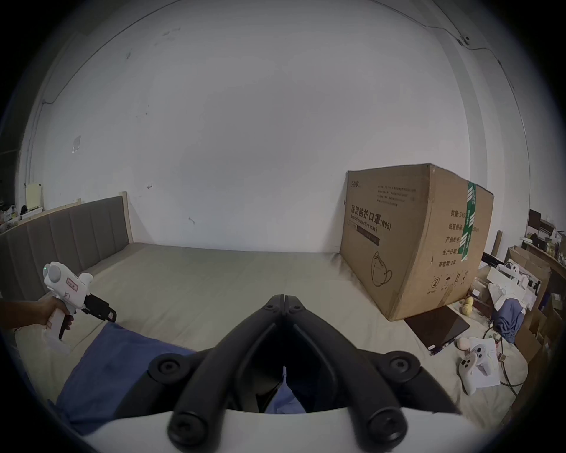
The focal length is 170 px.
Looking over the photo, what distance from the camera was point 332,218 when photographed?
957mm

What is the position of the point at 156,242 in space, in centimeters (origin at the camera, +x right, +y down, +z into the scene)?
(-88.6, 11.2, 96.6)

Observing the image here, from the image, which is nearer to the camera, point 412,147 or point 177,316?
point 177,316

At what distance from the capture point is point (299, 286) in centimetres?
63.7

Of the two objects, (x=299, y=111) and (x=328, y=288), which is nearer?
(x=328, y=288)

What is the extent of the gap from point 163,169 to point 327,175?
101.2cm

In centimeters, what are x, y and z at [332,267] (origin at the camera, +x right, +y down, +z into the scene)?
(24.9, 20.4, 79.8)

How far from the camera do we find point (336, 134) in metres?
0.827

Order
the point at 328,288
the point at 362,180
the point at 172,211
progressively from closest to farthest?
the point at 328,288
the point at 362,180
the point at 172,211

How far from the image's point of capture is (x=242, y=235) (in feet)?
3.174

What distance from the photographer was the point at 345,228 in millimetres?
935

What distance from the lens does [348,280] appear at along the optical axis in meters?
0.689

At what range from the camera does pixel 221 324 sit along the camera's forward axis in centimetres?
41.2

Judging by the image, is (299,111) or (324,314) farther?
(299,111)

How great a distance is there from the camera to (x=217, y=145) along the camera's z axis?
83.3cm

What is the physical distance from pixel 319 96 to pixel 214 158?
707mm

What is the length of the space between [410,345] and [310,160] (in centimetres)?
92.4

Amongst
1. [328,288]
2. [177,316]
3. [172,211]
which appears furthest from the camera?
[172,211]

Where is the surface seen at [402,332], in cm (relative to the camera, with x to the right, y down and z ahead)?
(36.8, 32.5, 36.2)

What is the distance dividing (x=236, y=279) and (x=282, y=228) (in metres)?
0.415

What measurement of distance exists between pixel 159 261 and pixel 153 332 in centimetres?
52.0

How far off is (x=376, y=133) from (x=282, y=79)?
0.643m

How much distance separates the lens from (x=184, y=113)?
0.764 m
